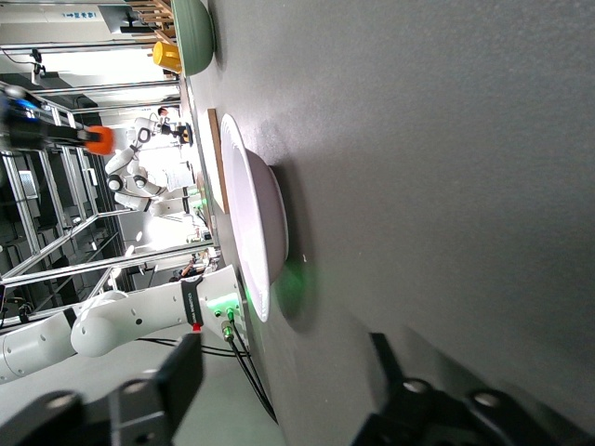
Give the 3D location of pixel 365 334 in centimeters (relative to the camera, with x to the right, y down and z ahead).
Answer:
(3.9, 6.6, 21.3)

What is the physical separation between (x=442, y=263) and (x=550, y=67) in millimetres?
72

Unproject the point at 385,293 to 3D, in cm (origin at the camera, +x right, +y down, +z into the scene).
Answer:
(4.3, 3.5, 18.0)

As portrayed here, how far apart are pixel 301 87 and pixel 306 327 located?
218 millimetres

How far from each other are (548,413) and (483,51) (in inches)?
4.07

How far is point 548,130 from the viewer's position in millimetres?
86

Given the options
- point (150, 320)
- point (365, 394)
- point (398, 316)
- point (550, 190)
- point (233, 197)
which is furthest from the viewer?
point (150, 320)

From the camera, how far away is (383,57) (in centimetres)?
14.4

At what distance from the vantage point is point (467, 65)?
10.5 cm

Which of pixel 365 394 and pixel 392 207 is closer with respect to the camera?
pixel 392 207

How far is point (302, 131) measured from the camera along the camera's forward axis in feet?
0.831

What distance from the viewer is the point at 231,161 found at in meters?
0.427

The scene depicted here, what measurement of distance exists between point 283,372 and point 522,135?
0.508 m

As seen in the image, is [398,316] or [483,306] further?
[398,316]

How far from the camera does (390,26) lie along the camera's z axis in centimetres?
13.7

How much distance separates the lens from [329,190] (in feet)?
0.739

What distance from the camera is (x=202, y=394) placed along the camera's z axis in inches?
33.88
